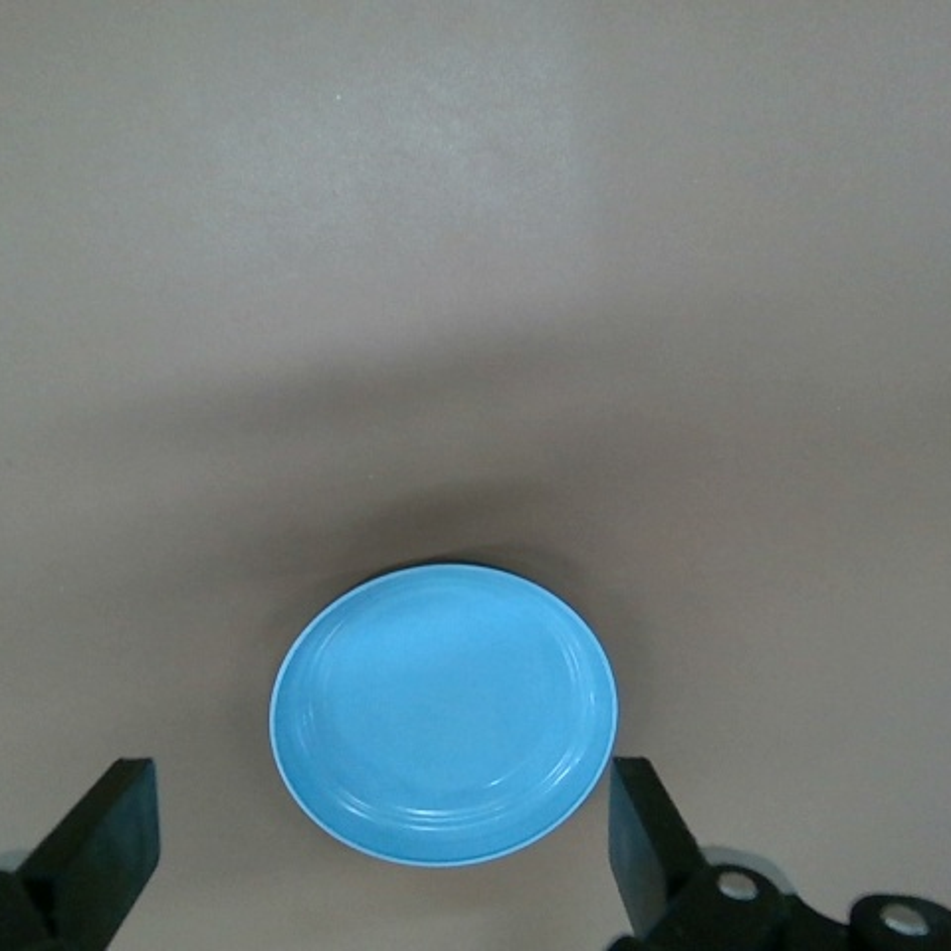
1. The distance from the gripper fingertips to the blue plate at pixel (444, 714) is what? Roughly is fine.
30 cm
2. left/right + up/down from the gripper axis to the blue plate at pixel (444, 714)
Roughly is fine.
right by 2 cm and down by 10 cm
